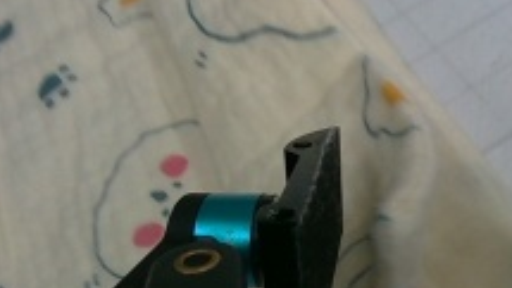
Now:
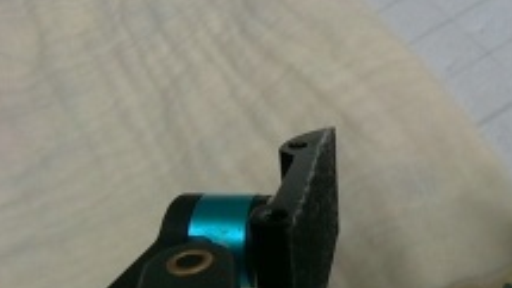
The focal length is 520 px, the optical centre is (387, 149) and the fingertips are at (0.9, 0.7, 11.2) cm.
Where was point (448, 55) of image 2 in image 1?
[493, 50]
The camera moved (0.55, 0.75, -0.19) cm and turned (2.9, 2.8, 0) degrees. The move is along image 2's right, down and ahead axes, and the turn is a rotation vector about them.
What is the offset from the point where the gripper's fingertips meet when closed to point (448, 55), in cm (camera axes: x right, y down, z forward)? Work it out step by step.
Same point in image 1: (493, 50)
Lens distortion: small
Corrected for the turn = (493, 50) rotated by (-2.9, -2.8, 0) degrees = (466, 78)
Disparity in y = 78 - 55 = 23 px
Pixels from centre = 78 - 149 = -71 px
Depth = (focal length * move down - pixels from centre * move ahead) / disparity = (520 * 0.75 - (-71) * (-0.19)) / 23 = (390 - 13.49) / 23 = 376.51 / 23 = 16.4 cm
Right of the camera = (x - centre x) * depth / focal length = (448 - 387) * 16.4 / 520 = 1.9 cm
Down from the camera = (y - centre y) * depth / focal length = (55 - 149) * 16.4 / 520 = -3.0 cm
Offset = (right, down, depth) - fingertips = (1.9, -3.0, 16.4) - (0.9, 0.7, 11.2) = (1.0, -3.7, 5.2) cm
Would closing now pinch that exact spot? no
